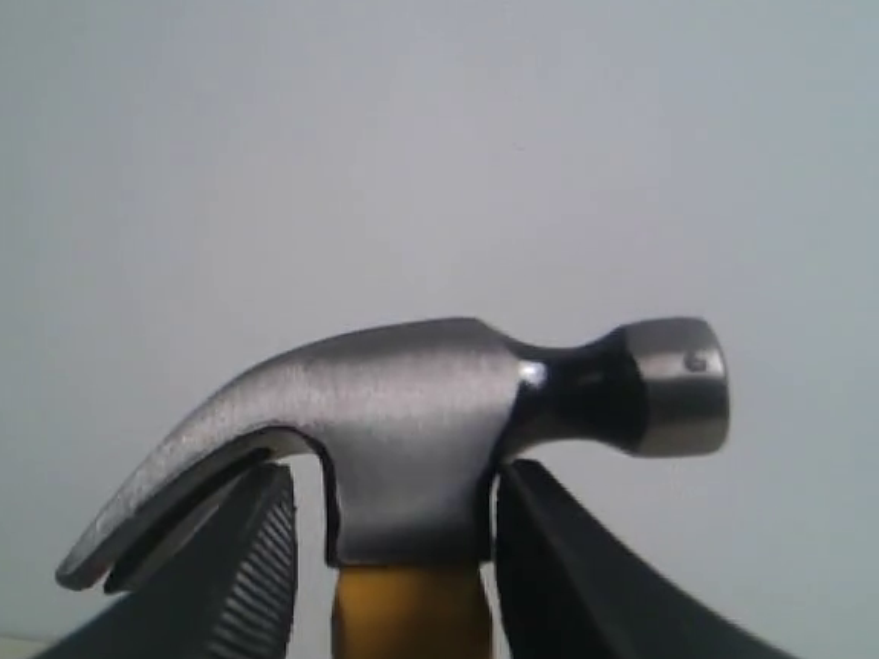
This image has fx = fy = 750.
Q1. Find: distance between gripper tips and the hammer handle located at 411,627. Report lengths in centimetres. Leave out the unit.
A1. 1.7

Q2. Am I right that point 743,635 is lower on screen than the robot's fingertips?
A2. yes

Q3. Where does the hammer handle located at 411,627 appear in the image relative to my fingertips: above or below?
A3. below

